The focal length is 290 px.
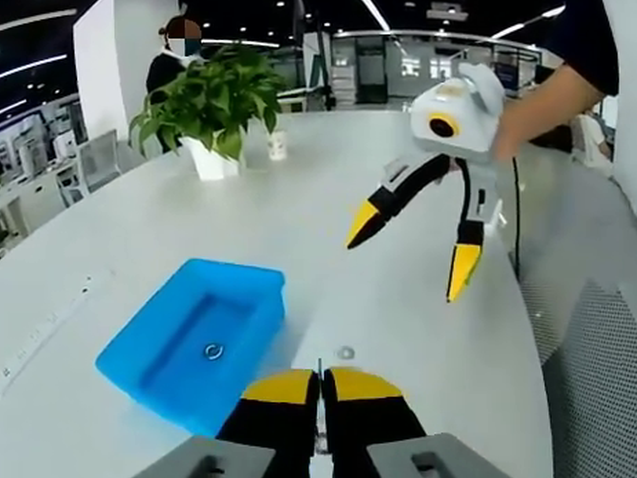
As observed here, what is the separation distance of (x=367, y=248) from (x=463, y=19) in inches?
240.82

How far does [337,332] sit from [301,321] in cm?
4.0

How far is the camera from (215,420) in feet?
0.57

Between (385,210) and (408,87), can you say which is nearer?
(385,210)

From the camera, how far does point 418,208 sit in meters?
0.48

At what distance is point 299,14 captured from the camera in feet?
4.72

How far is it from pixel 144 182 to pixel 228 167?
0.34 metres

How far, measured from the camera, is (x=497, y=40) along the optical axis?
399.4cm

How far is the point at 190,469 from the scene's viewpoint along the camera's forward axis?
0.04 meters

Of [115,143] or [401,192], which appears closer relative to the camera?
[401,192]

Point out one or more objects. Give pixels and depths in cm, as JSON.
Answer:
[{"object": "potted plant", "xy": [217, 101], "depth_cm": 51.2}]

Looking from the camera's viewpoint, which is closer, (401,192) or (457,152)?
(457,152)

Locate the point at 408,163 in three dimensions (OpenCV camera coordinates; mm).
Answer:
(91, -76, 277)

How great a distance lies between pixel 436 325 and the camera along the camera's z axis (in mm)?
262

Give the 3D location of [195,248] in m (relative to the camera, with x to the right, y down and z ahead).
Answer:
(-0.192, 0.015, 0.425)

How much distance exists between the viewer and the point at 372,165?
68.9 cm

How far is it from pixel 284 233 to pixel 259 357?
0.23 m

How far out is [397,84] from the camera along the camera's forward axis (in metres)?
5.25
